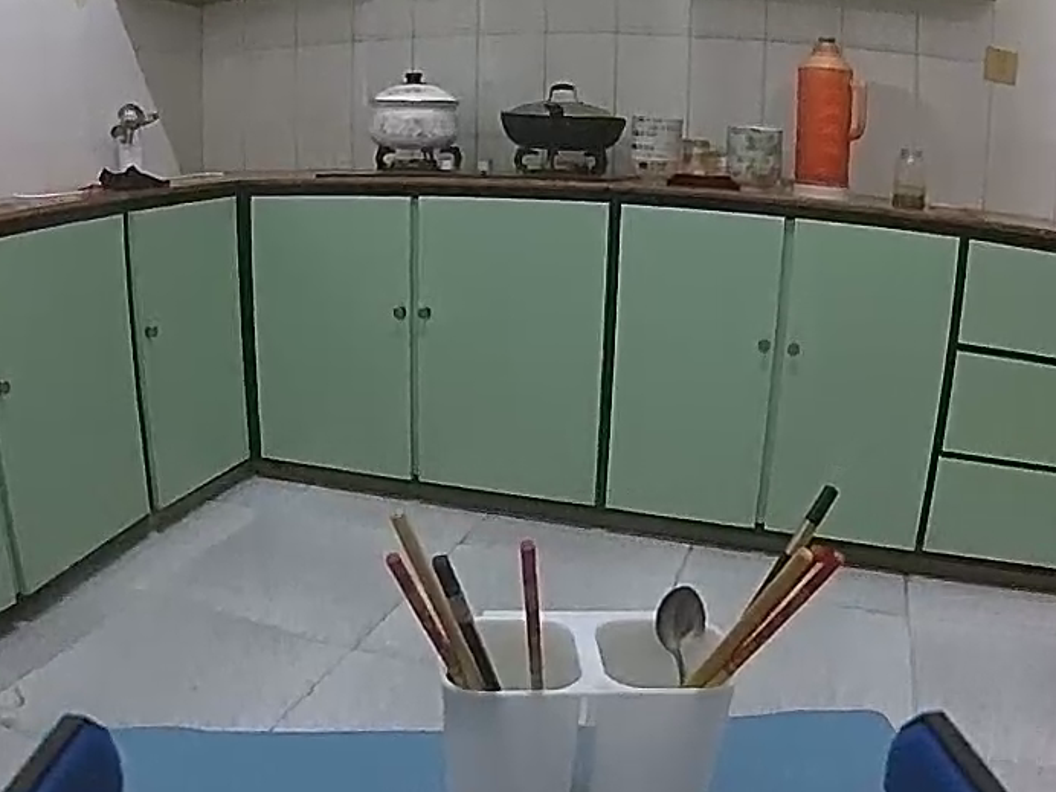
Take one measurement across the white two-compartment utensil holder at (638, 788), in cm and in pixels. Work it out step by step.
Real size ≈ 14.1 cm
Opposite edges: (444, 735), (721, 735)
Apparent size = 721 - 444 = 277 px
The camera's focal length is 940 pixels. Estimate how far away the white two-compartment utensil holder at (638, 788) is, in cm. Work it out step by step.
Distance = focal length * real size / apparent size = 940 * 14.1 / 277 = 47.8 cm
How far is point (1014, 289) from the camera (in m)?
1.664
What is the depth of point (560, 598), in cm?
183.7
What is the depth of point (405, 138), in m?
2.213
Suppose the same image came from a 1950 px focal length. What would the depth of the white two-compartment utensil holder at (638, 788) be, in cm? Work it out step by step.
Distance = focal length * real size / apparent size = 1950 * 14.1 / 277 = 99.3 cm
